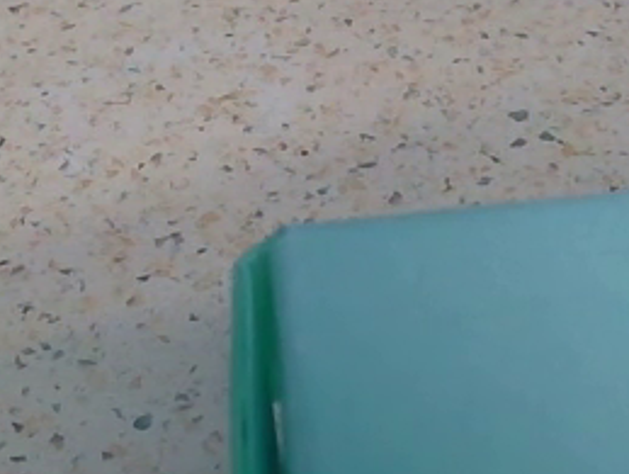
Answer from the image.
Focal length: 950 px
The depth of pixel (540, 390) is 2.4 inches.
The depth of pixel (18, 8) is 10.0 inches.
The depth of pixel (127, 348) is 7.0 inches.
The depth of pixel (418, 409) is 2.4 inches.
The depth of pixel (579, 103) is 8.7 inches.
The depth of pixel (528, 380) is 2.5 inches.
